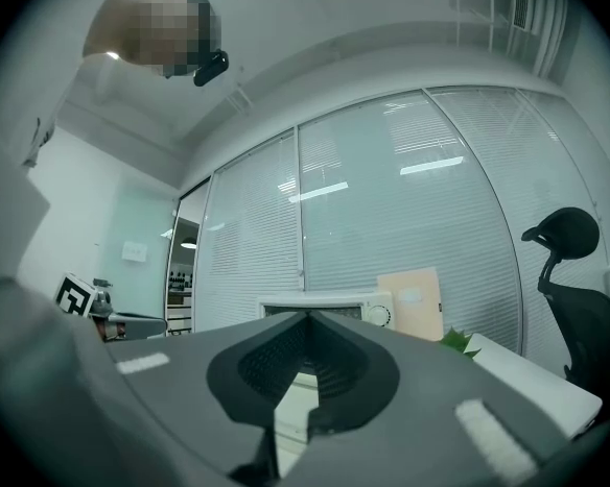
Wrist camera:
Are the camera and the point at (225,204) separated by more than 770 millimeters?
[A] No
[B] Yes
B

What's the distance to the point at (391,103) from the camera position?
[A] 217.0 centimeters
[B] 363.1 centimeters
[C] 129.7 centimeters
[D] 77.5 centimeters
D

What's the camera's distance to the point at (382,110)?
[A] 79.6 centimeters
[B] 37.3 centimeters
A

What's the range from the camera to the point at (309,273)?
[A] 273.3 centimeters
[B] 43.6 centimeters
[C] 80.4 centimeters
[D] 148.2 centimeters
C

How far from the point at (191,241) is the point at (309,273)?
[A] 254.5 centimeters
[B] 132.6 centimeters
A

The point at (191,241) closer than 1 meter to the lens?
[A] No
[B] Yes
A

